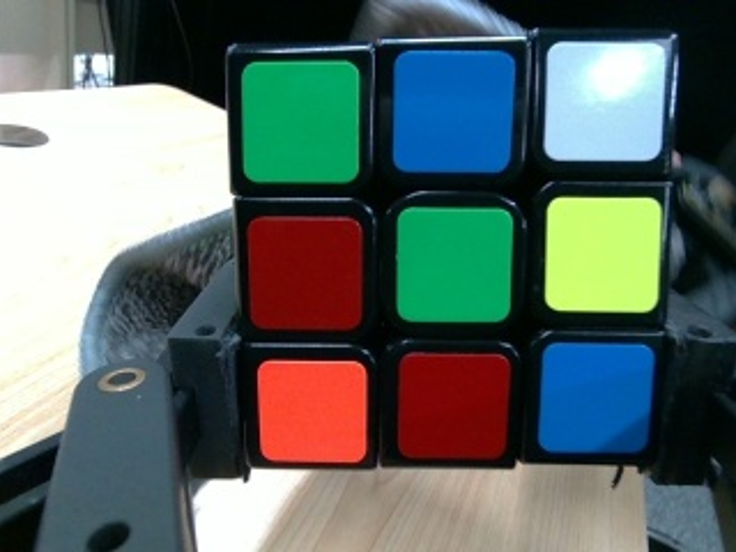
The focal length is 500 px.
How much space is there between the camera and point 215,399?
7.6 cm

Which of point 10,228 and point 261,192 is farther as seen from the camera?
point 10,228

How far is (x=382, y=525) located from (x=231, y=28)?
1.37 m

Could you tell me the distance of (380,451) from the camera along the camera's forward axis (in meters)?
0.08

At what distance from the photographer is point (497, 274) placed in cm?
7.3

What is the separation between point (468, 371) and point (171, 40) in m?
1.52

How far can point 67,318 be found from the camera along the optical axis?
25.8 cm

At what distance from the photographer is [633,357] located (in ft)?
0.24

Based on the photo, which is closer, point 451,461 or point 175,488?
point 175,488

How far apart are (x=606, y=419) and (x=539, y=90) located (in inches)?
1.93

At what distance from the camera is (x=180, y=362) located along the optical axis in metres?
0.08

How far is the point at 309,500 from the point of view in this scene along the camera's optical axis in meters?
0.21

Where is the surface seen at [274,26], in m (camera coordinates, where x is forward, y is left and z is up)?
(1.252, 0.233, 0.627)

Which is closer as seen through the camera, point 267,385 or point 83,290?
point 267,385

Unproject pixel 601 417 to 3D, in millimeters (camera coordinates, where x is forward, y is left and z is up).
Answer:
(74, -35, -21)

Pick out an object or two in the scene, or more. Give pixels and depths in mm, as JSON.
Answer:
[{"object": "cube", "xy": [451, 244], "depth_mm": 73}]

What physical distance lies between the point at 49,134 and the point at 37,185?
0.10 meters

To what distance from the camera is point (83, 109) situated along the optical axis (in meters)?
0.49
